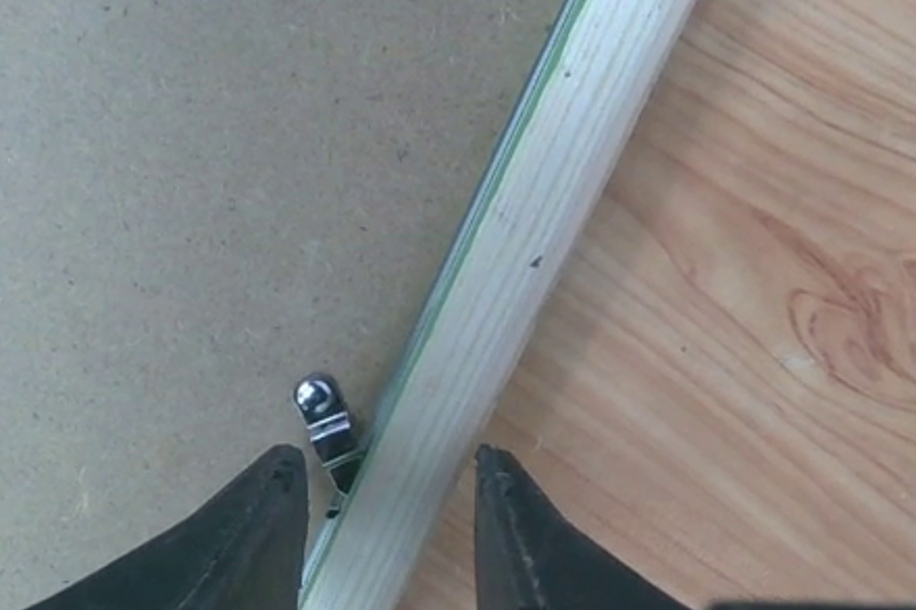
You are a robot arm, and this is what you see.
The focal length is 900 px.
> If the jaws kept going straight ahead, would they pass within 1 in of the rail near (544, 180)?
no
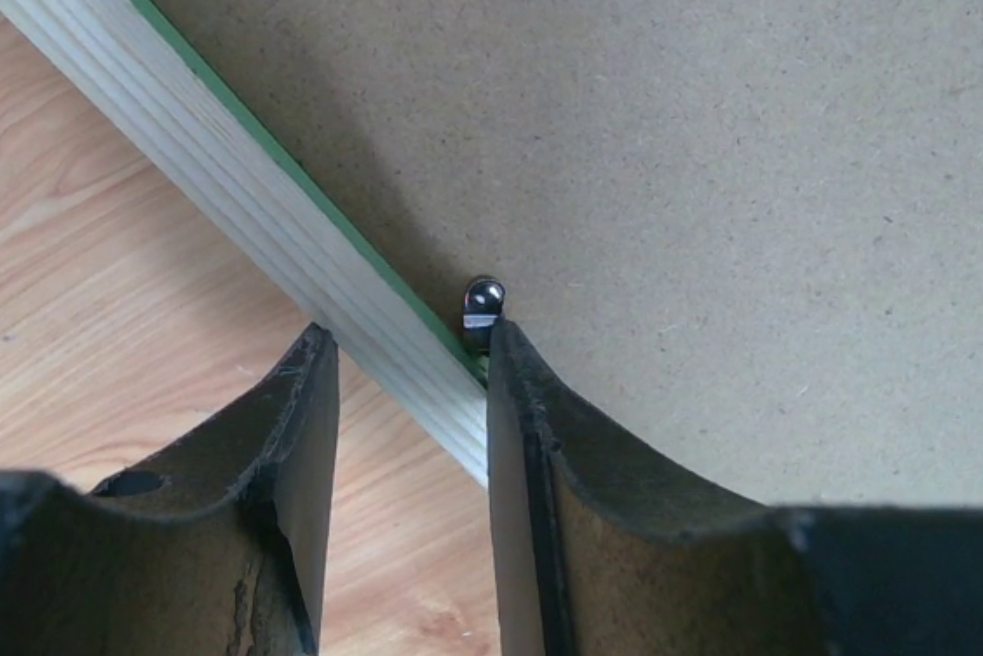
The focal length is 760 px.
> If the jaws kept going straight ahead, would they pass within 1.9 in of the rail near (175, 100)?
no
